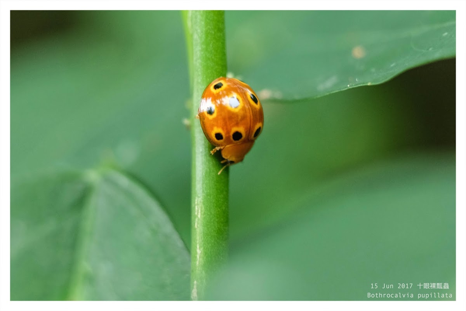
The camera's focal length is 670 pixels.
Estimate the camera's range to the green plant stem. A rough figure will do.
about 4 cm
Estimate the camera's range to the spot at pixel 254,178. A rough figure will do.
about 5 cm
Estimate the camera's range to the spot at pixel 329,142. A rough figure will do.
about 6 cm
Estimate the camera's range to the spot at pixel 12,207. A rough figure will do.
about 4 cm
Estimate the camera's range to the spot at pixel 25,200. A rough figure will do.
about 4 cm
